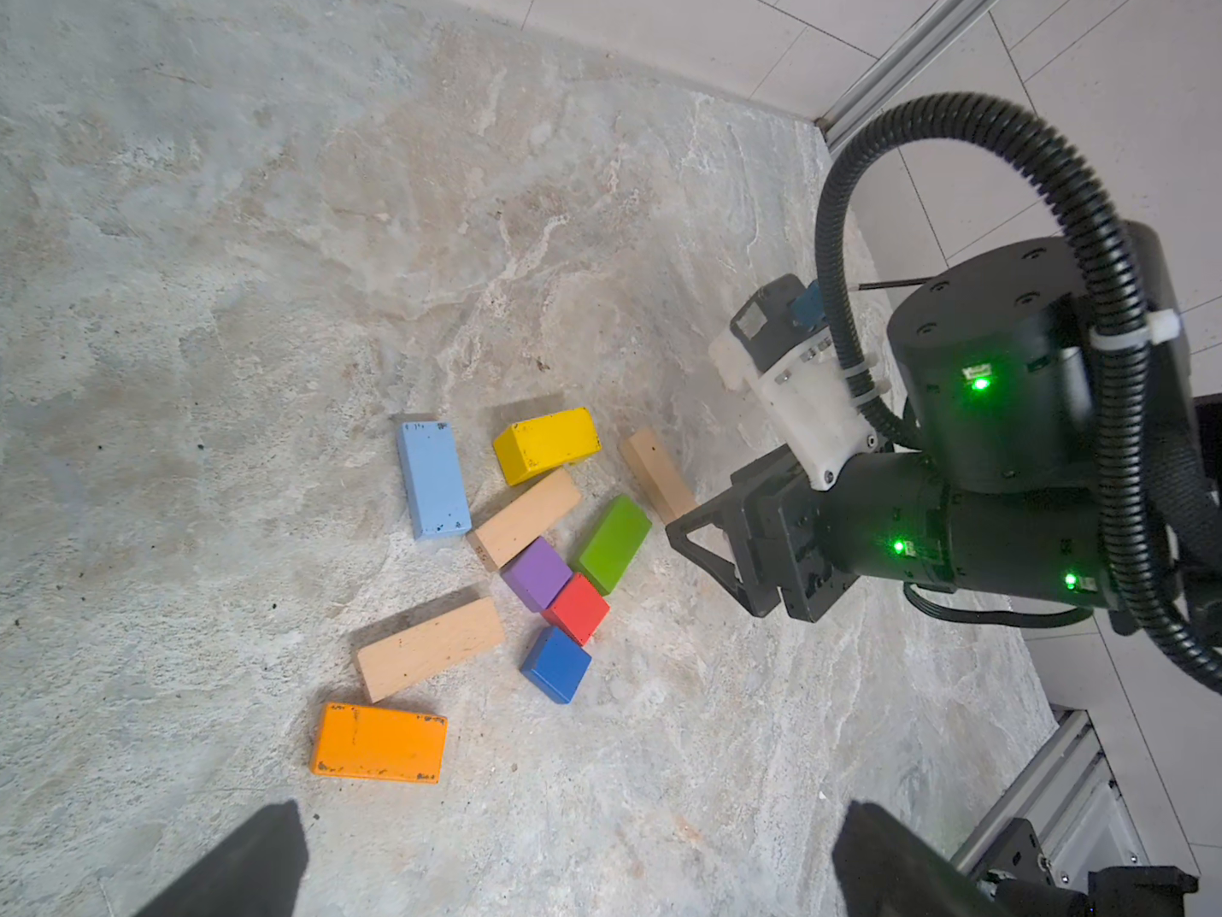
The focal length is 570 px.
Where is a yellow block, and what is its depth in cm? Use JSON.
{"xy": [539, 443], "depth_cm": 34.2}
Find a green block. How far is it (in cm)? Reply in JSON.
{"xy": [608, 554], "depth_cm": 36.2}
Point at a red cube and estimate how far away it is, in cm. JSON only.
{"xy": [578, 608], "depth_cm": 34.1}
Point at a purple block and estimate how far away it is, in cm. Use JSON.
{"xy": [533, 572], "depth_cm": 33.2}
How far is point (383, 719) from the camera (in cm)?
27.2
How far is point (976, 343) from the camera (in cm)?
17.4
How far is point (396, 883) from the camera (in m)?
0.269
